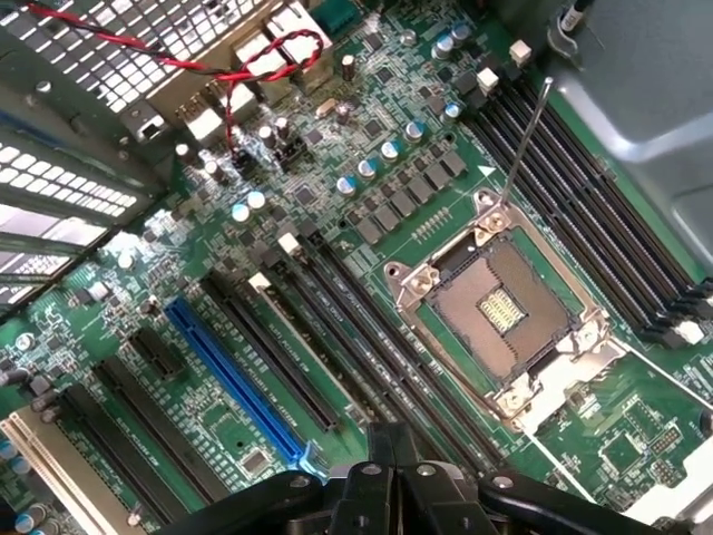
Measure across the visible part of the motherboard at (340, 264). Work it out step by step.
Real size ≈ 29.4 cm
Endpoints: (75, 270), (690, 258)
Apparent size = √((690 − 75)² + (270 − 258)²) = 615 px
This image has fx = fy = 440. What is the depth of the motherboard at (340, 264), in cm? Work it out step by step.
Depth = focal length × real size ÷ apparent size = 440 × 29.4 ÷ 615 = 21.0 cm
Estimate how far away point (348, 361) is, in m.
0.205
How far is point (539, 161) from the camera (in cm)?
20.8
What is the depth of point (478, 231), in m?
0.209
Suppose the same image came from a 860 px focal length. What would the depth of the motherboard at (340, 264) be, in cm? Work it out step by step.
Depth = focal length × real size ÷ apparent size = 860 × 29.4 ÷ 615 = 41.1 cm
